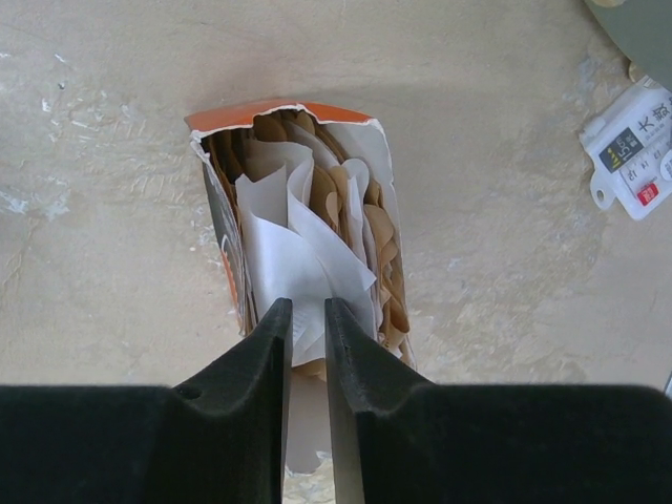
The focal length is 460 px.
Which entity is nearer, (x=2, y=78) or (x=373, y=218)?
(x=373, y=218)

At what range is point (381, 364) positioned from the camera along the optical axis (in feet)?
0.292

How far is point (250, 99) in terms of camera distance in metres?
0.249

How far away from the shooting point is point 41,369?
28.0cm

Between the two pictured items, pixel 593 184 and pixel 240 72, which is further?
pixel 593 184

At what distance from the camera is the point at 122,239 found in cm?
26.2

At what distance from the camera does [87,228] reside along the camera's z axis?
0.255 metres

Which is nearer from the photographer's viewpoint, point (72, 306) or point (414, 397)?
point (414, 397)

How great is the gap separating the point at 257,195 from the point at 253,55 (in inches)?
5.43

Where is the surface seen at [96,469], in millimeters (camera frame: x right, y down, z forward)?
(-16, 15, 29)

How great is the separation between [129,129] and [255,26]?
0.285ft

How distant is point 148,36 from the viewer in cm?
22.8

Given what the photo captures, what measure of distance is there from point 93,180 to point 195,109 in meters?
0.069

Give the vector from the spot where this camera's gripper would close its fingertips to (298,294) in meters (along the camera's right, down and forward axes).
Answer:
(-0.003, -0.004, -0.002)

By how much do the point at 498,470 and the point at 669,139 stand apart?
0.356 meters

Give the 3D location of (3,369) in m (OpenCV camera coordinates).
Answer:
(-0.211, 0.074, 0.274)

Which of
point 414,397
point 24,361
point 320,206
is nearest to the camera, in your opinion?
point 414,397

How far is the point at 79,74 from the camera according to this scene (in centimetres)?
22.8

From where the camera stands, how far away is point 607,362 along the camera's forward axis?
37.6 centimetres

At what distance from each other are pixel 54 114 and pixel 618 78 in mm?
329

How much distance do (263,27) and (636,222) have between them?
0.284 meters

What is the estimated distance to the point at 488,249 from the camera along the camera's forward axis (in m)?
0.315

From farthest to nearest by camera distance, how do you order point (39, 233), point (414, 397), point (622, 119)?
1. point (622, 119)
2. point (39, 233)
3. point (414, 397)

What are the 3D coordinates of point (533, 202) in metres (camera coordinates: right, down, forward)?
(0.131, -0.033, 0.309)

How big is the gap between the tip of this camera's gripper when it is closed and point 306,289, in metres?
0.006

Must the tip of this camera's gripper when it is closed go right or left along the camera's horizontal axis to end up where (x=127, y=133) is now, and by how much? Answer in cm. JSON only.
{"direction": "left", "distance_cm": 10.4}

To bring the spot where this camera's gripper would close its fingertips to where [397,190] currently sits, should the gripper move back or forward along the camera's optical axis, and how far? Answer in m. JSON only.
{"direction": "forward", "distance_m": 0.137}
